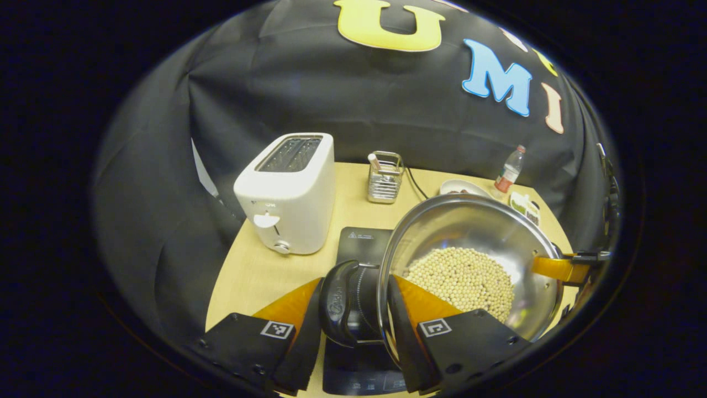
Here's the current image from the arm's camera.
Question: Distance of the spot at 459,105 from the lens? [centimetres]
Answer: 42.0

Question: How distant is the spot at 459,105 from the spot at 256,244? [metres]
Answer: 0.737

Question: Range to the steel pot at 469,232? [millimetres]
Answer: 227

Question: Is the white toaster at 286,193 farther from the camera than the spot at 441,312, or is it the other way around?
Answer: white toaster at 286,193

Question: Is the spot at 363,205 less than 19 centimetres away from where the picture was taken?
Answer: no

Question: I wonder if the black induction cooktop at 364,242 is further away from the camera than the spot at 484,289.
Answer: yes

